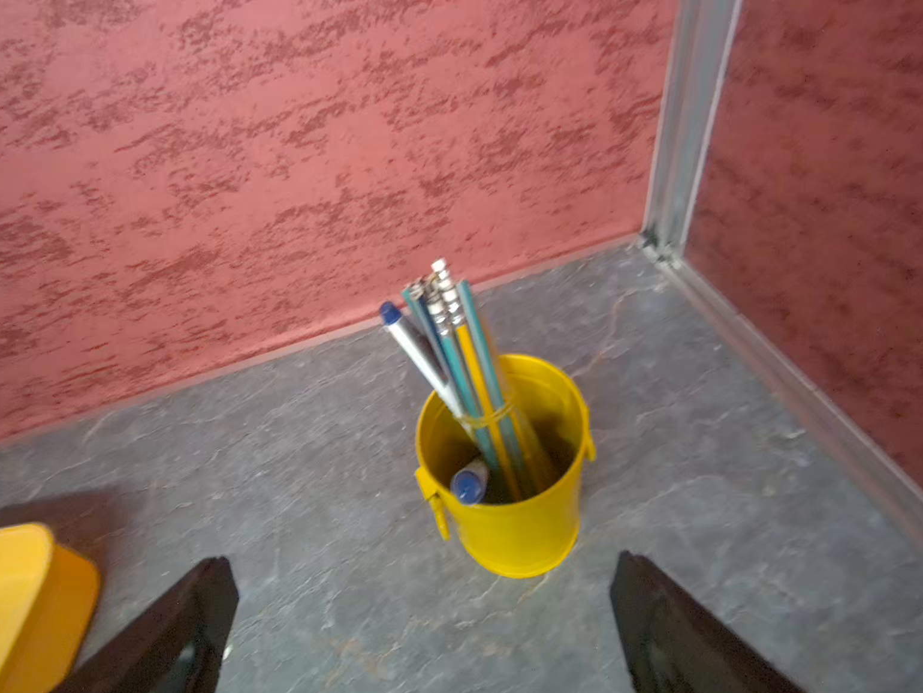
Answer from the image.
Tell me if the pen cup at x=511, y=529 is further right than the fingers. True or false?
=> true
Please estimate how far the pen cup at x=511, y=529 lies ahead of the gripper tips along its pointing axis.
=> about 9.3 cm
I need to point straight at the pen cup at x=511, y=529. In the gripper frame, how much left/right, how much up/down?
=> right: 4.9 cm, then down: 8.9 cm
